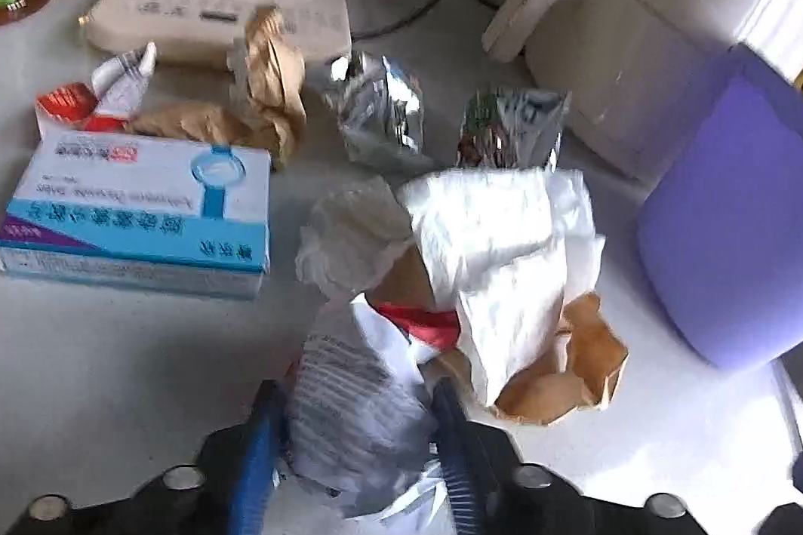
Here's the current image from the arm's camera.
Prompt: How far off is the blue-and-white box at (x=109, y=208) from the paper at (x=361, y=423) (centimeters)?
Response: 11.7 centimeters

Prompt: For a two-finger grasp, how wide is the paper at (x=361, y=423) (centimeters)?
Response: 3.4 centimeters

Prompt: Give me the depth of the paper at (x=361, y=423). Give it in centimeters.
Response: 10.4 centimeters

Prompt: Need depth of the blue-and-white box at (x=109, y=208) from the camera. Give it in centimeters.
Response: 15.1 centimeters

